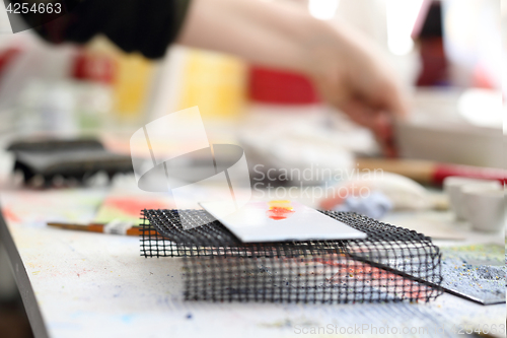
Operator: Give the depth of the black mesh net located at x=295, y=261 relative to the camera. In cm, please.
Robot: The camera is 30.6 centimetres from the black mesh net located at x=295, y=261.
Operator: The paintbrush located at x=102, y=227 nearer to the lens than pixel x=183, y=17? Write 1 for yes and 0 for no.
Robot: 1
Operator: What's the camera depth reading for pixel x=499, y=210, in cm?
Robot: I'd say 41.8 centimetres.
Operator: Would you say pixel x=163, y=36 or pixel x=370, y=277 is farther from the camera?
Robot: Pixel x=163, y=36 lies farther out.
